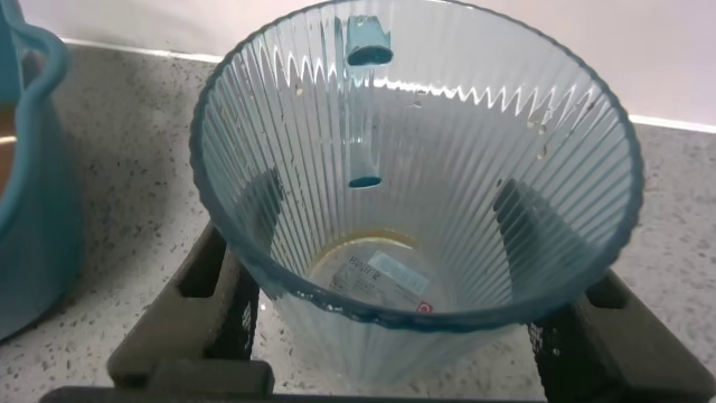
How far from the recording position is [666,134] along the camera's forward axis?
0.238 meters

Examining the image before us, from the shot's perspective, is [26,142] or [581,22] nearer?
[26,142]

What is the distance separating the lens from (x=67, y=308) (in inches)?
7.12

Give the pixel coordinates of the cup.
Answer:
(449, 146)

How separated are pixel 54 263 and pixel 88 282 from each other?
0.118ft

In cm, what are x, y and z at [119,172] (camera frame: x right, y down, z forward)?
(-14.4, -2.0, 22.0)

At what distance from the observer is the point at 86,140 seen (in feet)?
0.758

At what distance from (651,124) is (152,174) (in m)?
0.325

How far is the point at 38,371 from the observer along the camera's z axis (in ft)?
0.550

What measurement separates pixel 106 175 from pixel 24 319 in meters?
0.092

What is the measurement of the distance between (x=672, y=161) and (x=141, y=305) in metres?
0.322

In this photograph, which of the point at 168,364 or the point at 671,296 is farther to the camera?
the point at 671,296

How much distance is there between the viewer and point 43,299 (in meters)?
0.159

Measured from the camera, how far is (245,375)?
6.2 centimetres

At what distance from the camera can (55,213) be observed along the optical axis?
0.150 metres

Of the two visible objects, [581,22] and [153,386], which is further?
[581,22]

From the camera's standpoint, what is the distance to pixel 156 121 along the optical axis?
23.9 cm

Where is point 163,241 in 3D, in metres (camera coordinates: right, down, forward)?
(-0.105, 0.020, 0.199)
